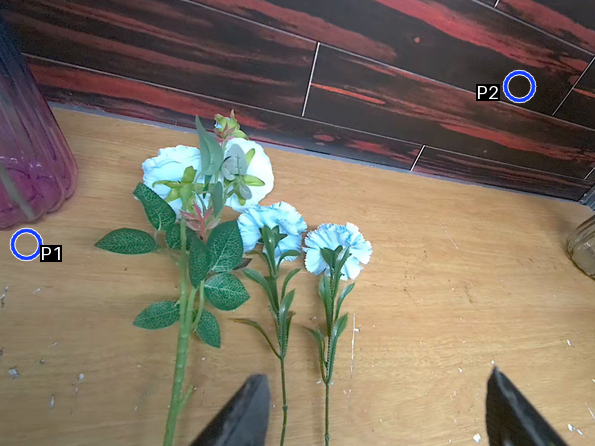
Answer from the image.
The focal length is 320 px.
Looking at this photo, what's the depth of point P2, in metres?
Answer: 0.459 m
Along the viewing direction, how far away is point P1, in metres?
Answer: 0.332 m
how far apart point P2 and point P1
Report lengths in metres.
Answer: 0.647 m
